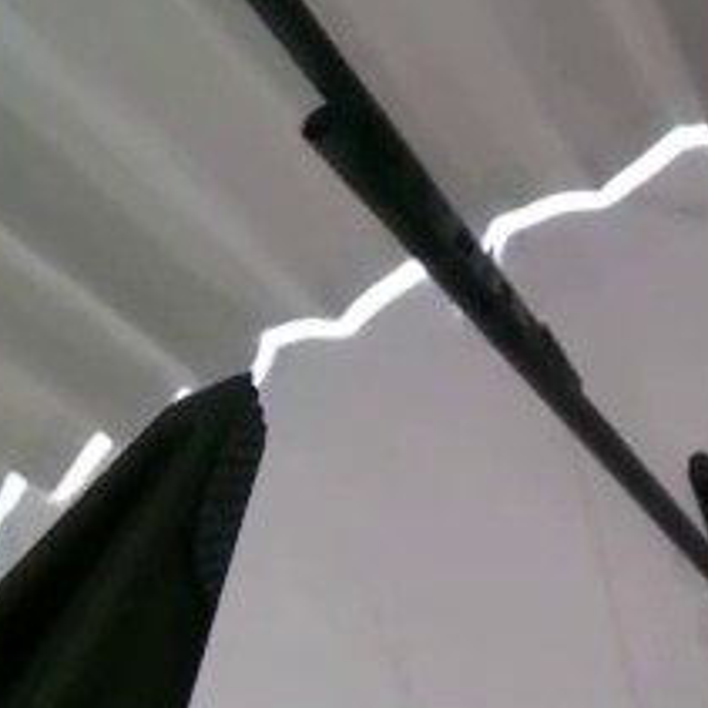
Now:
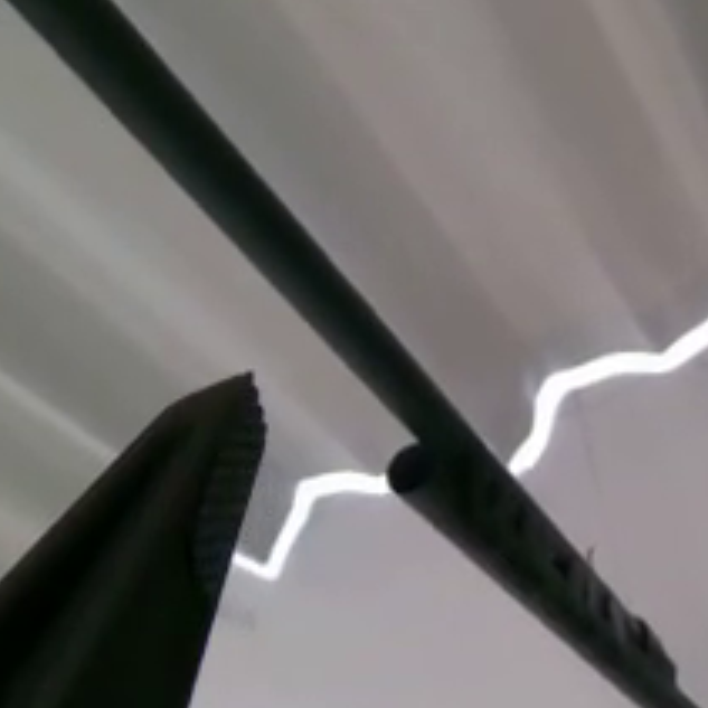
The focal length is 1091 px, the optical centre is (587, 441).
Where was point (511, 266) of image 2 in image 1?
[453, 105]
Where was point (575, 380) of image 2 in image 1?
[520, 221]
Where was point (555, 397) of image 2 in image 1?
[501, 237]
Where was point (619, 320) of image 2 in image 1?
[559, 159]
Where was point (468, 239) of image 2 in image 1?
[411, 77]
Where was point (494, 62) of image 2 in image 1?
out of view
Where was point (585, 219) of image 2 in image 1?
[520, 56]
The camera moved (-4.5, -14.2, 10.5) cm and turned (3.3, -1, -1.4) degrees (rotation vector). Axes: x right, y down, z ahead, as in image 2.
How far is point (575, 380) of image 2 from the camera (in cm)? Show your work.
Match in image 1: (520, 221)
Lens distortion: small
Corrected for the turn = (520, 221) rotated by (-3.3, 1, 1.4) degrees = (544, 285)
Shift in y = 285 − 380 = -95 px
Pixels from centre = 285 − 441 = -156 px
Depth = (focal length × move down − pixels from centre × move ahead) ÷ shift = (1091 × (-14.2) − (-156) × 10.5) ÷ (-95) = (-15492.2 − (-1638)) ÷ (-95) = -13854.2 ÷ (-95) = 145.8 cm
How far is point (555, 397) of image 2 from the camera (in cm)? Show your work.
Match in image 1: (501, 237)
Lens distortion: small
Corrected for the turn = (501, 237) rotated by (-3.3, 1, 1.4) degrees = (525, 300)
Shift in y = 300 − 397 = -97 px
Pixels from centre = 300 − 441 = -141 px
Depth = (focal length × move down − pixels from centre × move ahead) ÷ shift = (1091 × (-14.2) − (-141) × 10.5) ÷ (-97) = (-15492.2 − (-1480.5)) ÷ (-97) = -14011.7 ÷ (-97) = 144.5 cm
